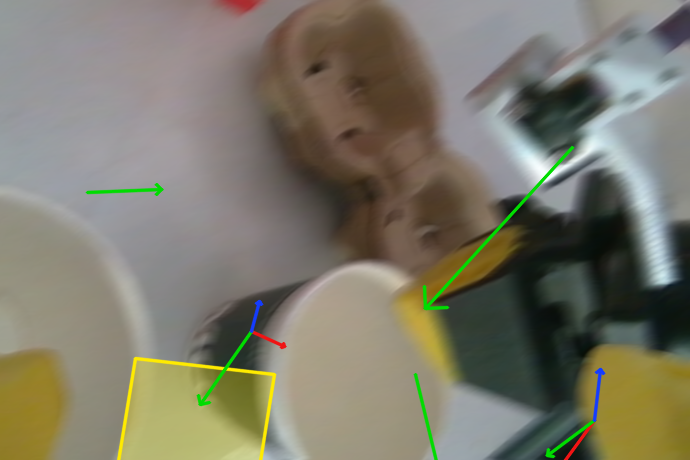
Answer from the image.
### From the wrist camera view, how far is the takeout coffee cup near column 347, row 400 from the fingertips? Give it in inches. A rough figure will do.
5 inches

